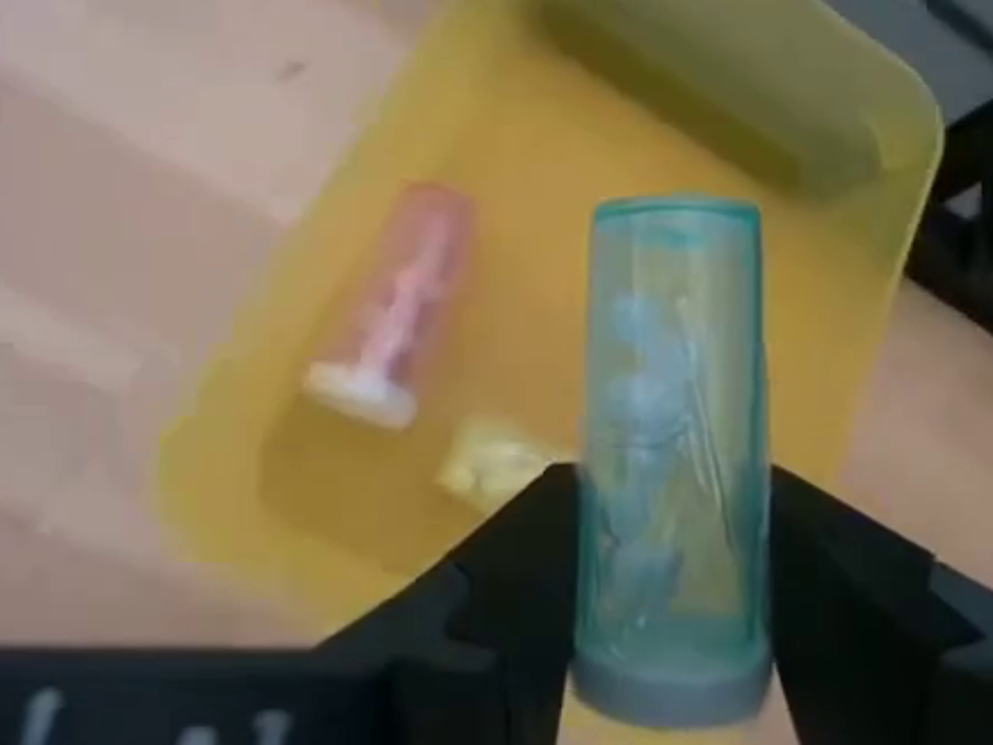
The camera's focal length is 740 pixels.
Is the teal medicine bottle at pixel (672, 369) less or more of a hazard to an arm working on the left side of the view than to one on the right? less
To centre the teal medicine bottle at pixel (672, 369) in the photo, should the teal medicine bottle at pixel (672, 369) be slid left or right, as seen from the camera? left
